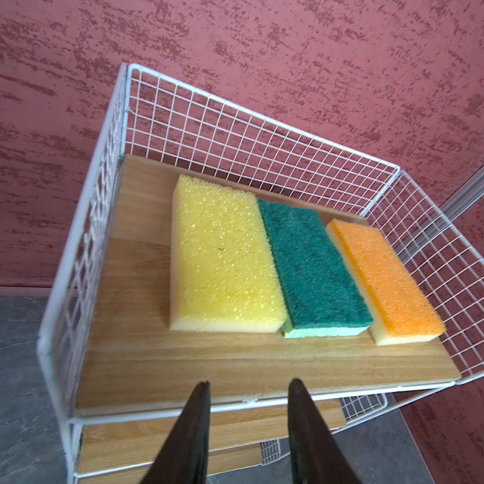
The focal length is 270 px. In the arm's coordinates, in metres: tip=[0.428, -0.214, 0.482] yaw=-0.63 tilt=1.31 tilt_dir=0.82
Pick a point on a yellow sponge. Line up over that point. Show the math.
Yellow sponge: at (226, 291)
Going straight down, the gripper lands at: (200, 440)
Offset right in the picture ≈ 0.001 m
Offset up in the picture ≈ 0.065 m
Picture right, in the arm's axes = (cos(yaw), sin(yaw)) = (cos(-0.63), sin(-0.63)) = (0.808, -0.589)
Picture up, in the arm's axes = (-sin(yaw), cos(yaw)) = (0.589, 0.808)
Move = offset right × picture right + offset up × picture up = 0.001 × (0.808, -0.589) + 0.065 × (0.589, 0.808) = (0.039, 0.052) m
Goal = tip + move = (0.428, -0.214) + (0.039, 0.052) = (0.467, -0.162) m
Distance to move = √(0.039² + 0.052²) = 0.065 m
Lined up before moving (within 0.02 m)? 0.065 ≥ 0.02, so no
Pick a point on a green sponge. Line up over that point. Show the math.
Green sponge: at (323, 299)
Going straight down, the gripper lands at: (200, 440)
Offset right in the picture ≈ 0.074 m
Offset up in the picture ≈ 0.080 m
Picture right, in the arm's axes = (cos(yaw), sin(yaw)) = (cos(-0.63), sin(-0.63)) = (0.808, -0.589)
Picture up, in the arm's axes = (-sin(yaw), cos(yaw)) = (0.589, 0.808)
Move = offset right × picture right + offset up × picture up = 0.074 × (0.808, -0.589) + 0.080 × (0.589, 0.808) = (0.107, 0.021) m
Goal = tip + move = (0.428, -0.214) + (0.107, 0.021) = (0.535, -0.193) m
Distance to move = √(0.107² + 0.021²) = 0.109 m
Lined up before moving (within 0.02 m)? 0.109 ≥ 0.02, so no
